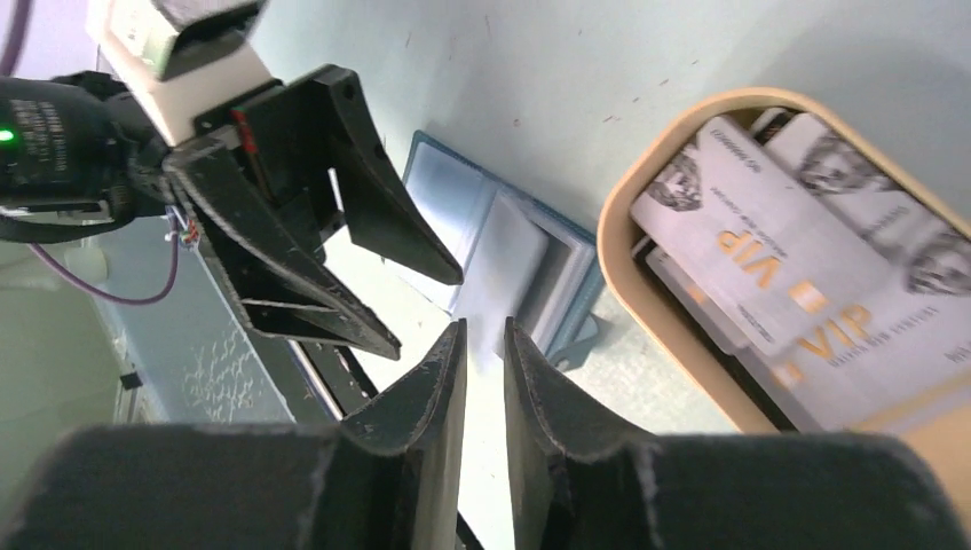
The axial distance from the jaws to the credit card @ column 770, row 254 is 4.6 cm.
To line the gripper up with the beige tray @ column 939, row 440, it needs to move 17.1 cm to the right.
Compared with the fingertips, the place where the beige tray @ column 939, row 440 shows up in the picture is lower.
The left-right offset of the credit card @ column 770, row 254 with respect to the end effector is 11.1 cm to the right.
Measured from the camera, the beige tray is 18.4 cm away.
